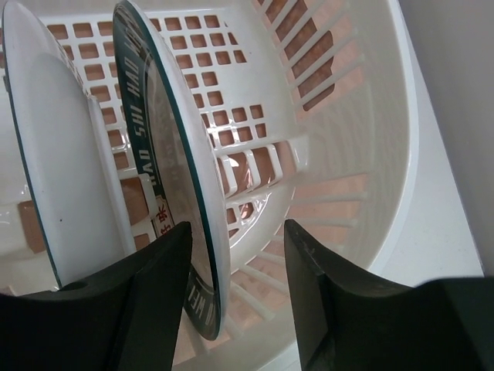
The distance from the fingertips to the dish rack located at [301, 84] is 8.2 inches.
